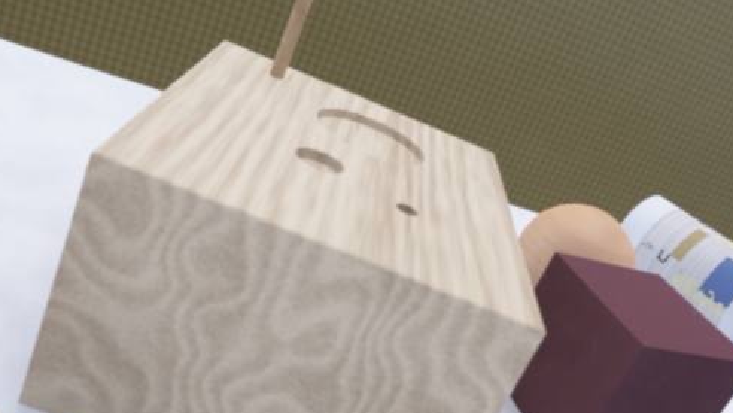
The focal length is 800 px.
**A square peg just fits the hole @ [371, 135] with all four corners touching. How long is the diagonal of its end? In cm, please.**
4.0

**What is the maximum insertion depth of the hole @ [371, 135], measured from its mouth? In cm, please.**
0.3

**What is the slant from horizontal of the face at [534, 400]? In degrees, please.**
90

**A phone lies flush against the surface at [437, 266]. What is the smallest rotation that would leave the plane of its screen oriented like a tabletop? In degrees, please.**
0

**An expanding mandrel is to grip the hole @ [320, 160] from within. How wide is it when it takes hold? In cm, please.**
1.5

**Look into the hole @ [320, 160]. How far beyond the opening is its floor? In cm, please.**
0.3

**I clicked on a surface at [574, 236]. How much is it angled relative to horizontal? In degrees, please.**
49

